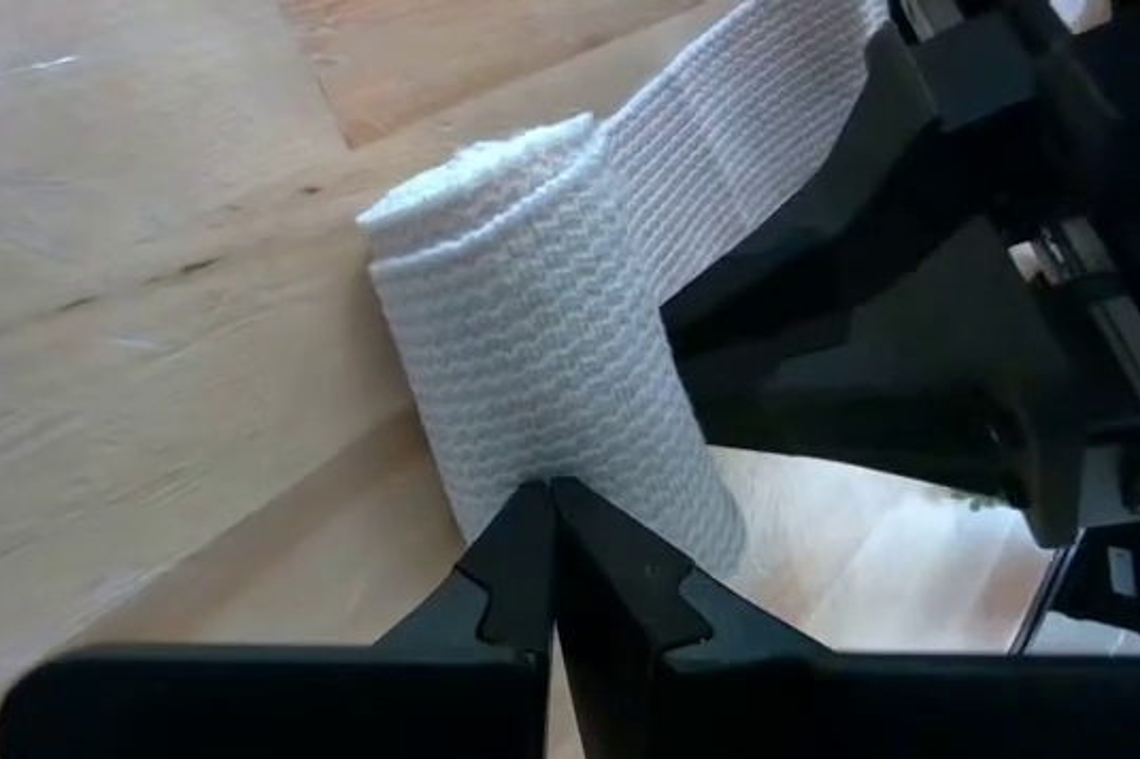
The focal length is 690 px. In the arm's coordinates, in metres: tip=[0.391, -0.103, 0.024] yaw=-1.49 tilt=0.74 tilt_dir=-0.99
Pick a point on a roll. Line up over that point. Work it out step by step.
Roll: pixel (537, 364)
Where the gripper would land: (443, 488)
Offset right in the image ~ -0.004 m
Offset up in the image ~ 0.023 m
Image right, in the arm's axes = (cos(yaw), sin(yaw)) = (cos(-1.49), sin(-1.49)) = (0.081, -0.997)
Image up, in the arm's axes = (-sin(yaw), cos(yaw)) = (0.997, 0.081)
Move = offset right * image right + offset up * image up = -0.004 * (0.081, -0.997) + 0.023 * (0.997, 0.081) = (0.023, 0.006) m
New position = tip + move = (0.391, -0.103) + (0.023, 0.006) = (0.414, -0.097) m
Length of the move = sqrt(0.023**2 + 0.006**2) = 0.024 m
Lined up to begin with (within 0.02 m)? 0.024 >= 0.02, so no
